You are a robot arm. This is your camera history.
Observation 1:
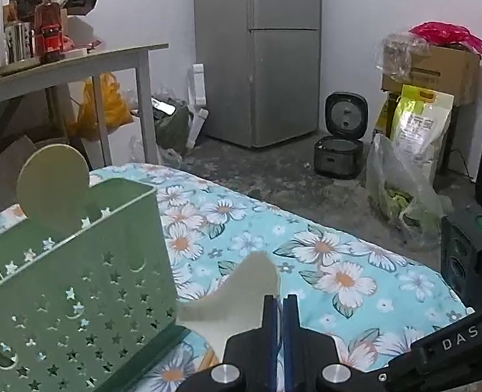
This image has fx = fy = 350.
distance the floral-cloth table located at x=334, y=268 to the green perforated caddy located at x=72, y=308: 26.6 cm
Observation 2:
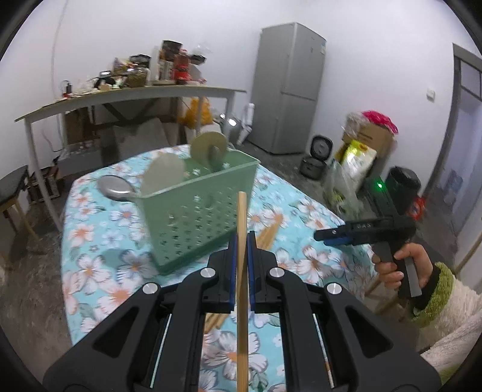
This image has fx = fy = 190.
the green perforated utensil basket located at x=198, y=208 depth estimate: 23.6 cm
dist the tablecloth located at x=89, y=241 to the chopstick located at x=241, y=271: 30.0 cm
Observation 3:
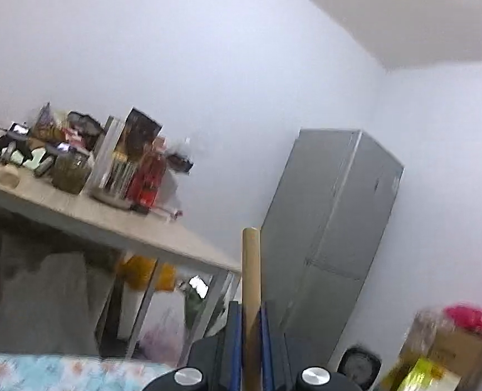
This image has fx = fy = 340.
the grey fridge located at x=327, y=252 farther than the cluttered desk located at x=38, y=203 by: 136.5 cm
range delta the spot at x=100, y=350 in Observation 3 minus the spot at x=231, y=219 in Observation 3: -107.5 cm
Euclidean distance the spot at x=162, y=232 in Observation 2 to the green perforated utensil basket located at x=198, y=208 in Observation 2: 5.7 cm
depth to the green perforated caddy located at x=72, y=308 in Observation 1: 19.8 cm
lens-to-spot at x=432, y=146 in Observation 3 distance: 230.1 cm
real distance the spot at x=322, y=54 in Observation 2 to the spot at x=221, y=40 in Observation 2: 123.8 cm
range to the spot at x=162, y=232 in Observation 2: 20.6 cm
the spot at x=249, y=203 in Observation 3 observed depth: 251.5 cm
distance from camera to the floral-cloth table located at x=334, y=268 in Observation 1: 36.1 cm
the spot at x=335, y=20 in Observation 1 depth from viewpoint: 209.2 cm
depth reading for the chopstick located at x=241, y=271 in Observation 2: 10.5 cm
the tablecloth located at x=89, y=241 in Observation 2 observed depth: 23.5 cm
